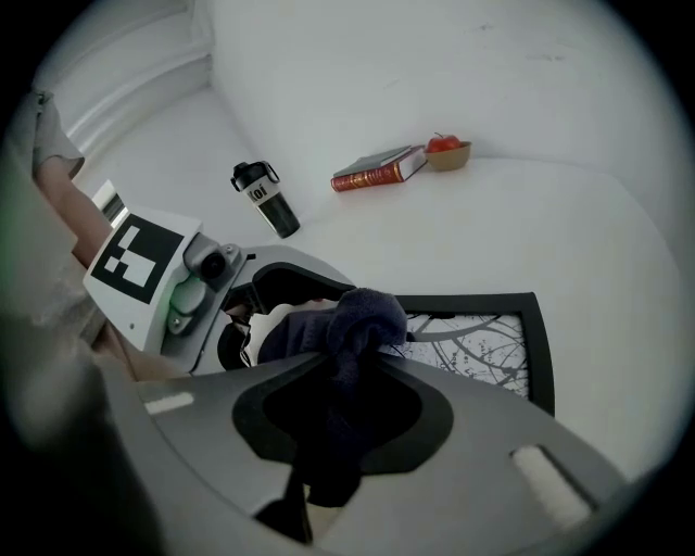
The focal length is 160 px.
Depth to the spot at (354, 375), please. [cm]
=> About 9.6cm.
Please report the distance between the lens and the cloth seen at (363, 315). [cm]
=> About 10.2cm.
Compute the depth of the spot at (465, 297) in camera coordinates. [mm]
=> About 113mm.
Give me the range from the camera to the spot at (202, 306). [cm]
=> About 9.0cm.
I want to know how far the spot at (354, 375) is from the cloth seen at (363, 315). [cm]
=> About 4.0cm.
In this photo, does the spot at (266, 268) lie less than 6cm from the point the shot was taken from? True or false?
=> False.
